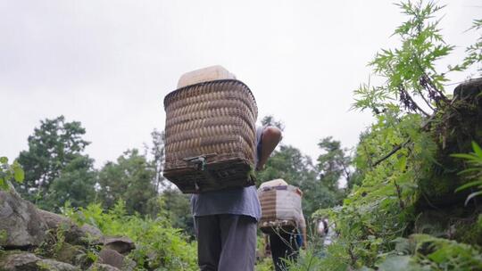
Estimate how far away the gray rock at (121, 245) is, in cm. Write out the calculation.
Endpoints: (105, 237), (133, 249)
Physical size ≈ 35.7 cm
Size in the image = √((133 − 105)² + (249 − 237)²) = 30 px
Focal length ≈ 390 px
Depth = focal length × physical size ÷ size in the image = 390 × 35.7 ÷ 30 = 464.1 cm
